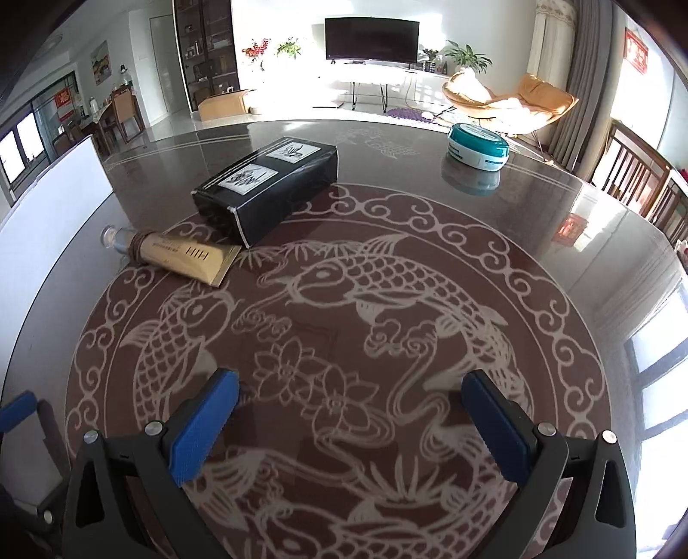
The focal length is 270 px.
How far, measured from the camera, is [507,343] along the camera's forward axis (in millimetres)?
126

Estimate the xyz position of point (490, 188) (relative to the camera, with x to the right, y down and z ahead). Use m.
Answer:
(0.140, -0.105, 0.220)

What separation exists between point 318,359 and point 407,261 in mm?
81

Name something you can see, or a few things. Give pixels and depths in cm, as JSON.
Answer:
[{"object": "box", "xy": [271, 189], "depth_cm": 15.4}, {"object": "tin", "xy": [477, 146], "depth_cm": 22.2}]

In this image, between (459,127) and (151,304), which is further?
(459,127)

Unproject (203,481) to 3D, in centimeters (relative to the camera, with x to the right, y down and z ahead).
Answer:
(-6.6, 8.5, 8.4)

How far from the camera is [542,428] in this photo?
62 millimetres

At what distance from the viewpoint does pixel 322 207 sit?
0.628 ft

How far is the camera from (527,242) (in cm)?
17.5

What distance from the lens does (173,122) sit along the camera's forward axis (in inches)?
97.03

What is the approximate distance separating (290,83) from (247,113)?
52.6 cm

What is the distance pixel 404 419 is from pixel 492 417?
40mm

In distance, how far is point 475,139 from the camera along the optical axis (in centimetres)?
22.1

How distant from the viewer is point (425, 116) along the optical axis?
1528 mm

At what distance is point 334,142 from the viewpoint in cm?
26.9

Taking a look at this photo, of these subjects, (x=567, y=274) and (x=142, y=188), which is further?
(x=142, y=188)

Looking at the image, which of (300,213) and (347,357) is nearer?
(347,357)

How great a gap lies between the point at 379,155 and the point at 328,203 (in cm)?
10.2
